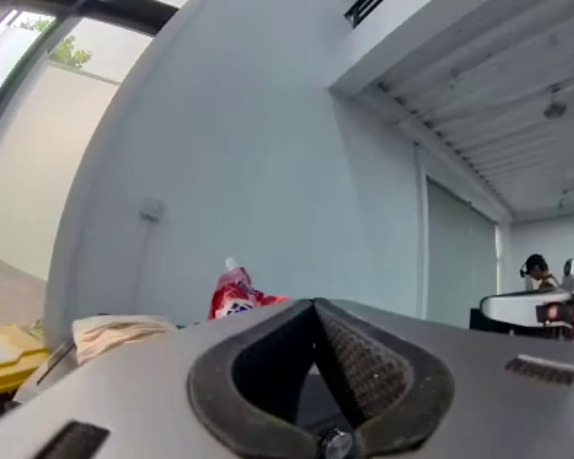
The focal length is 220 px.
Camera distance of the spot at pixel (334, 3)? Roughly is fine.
153 cm
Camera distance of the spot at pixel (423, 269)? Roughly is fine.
169 cm
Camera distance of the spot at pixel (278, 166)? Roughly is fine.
116 cm
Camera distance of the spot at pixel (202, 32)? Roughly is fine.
96 cm
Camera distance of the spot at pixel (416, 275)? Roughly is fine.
168 cm
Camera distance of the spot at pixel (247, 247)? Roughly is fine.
106 cm
